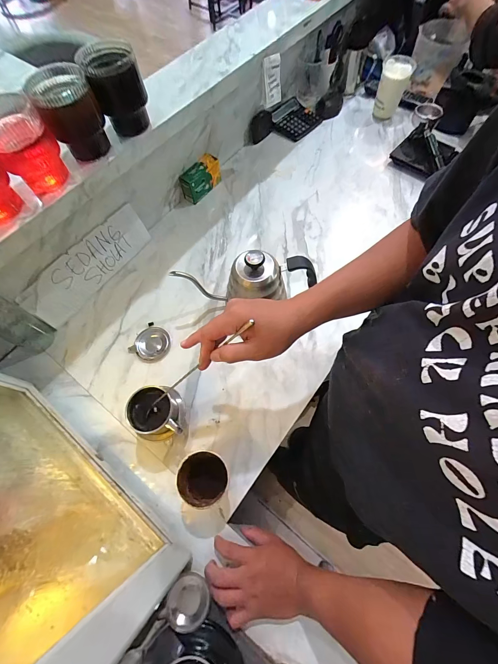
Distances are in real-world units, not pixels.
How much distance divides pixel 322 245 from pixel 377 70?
65.0 cm

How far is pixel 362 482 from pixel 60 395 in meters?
0.569

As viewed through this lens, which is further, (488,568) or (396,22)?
(396,22)

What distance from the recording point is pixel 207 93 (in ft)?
1.786

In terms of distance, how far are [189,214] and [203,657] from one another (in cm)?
86.3

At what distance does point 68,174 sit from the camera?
0.448 metres

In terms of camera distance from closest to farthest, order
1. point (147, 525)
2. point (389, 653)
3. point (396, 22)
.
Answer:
1. point (389, 653)
2. point (147, 525)
3. point (396, 22)

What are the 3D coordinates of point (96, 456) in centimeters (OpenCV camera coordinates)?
(-25.9, 21.3, 48.0)

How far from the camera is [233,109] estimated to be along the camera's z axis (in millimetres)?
669

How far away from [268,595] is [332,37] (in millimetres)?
1321

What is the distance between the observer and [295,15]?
67.7 centimetres

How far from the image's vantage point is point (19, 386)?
521mm

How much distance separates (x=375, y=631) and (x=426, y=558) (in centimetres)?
10.4

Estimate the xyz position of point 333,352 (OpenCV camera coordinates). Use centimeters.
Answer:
(17.5, 4.4, 58.6)

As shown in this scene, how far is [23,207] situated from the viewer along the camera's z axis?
42.8 cm

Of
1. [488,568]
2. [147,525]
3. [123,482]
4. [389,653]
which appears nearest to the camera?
[488,568]

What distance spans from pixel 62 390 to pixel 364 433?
569 millimetres

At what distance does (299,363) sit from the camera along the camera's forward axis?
0.580 m

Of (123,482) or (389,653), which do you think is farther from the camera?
(123,482)

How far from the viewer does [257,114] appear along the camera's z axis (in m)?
0.817

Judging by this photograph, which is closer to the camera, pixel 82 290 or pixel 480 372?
pixel 480 372

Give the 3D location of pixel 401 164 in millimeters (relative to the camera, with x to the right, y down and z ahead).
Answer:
(416, -456, 783)

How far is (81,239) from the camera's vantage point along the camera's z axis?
1.990 feet
